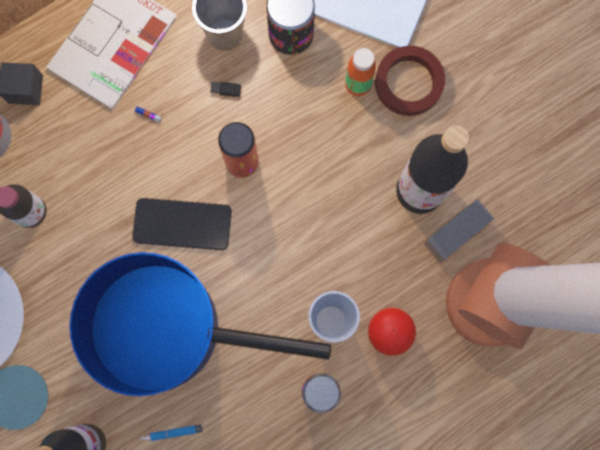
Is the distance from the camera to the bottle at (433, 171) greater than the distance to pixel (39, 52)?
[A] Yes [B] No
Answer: B
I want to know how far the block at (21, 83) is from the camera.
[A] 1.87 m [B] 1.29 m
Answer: B
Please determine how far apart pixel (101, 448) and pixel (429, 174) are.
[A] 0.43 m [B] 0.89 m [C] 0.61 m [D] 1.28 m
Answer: C
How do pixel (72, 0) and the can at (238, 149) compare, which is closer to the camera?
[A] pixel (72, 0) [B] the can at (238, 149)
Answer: B
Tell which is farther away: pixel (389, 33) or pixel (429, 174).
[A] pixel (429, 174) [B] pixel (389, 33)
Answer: B
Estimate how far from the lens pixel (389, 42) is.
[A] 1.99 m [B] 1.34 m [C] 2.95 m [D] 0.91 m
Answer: B
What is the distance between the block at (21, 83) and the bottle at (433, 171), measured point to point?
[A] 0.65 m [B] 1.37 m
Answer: A
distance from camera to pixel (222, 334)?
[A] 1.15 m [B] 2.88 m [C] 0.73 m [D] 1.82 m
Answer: A
